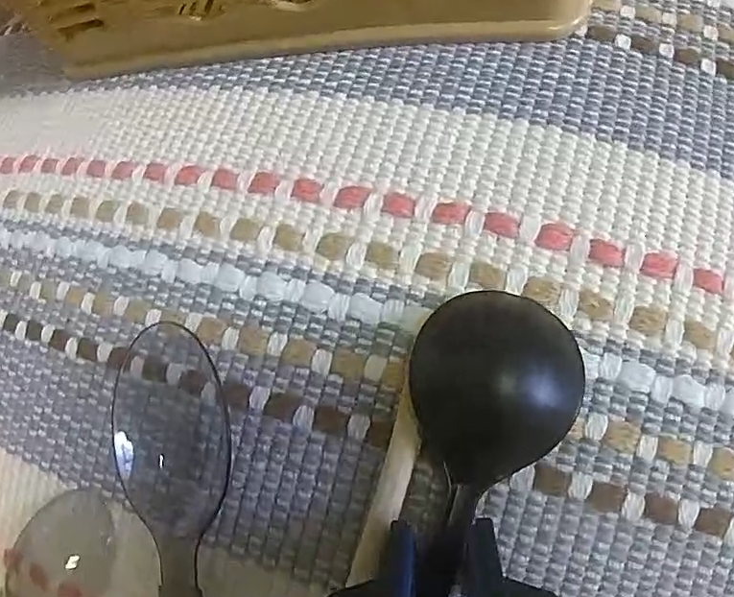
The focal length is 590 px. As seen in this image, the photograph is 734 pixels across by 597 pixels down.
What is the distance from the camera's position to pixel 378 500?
0.415 ft

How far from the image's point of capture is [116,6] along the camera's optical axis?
15.8 cm

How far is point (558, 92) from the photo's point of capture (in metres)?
0.150

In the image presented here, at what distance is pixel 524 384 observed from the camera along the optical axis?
0.120m

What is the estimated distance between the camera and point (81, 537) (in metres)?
0.143

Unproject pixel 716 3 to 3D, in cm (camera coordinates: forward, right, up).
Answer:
(14.7, 10.4, 10.0)

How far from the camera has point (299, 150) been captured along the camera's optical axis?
161mm

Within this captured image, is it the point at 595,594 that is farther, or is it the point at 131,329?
the point at 131,329

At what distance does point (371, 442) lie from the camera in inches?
5.21

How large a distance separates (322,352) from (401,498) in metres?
0.039

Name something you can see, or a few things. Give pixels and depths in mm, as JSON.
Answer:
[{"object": "black ladle", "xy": [495, 377], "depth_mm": 121}, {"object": "pale flat utensil", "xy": [385, 487], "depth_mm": 127}]

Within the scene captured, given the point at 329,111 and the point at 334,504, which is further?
the point at 329,111

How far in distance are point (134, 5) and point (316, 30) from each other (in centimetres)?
5.8

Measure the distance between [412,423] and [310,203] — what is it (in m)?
0.064

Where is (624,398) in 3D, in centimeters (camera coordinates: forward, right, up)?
(12.3, 5.8, -2.1)

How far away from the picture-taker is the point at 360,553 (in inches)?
4.90

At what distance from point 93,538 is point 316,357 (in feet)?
0.268

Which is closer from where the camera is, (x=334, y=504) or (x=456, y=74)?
(x=334, y=504)
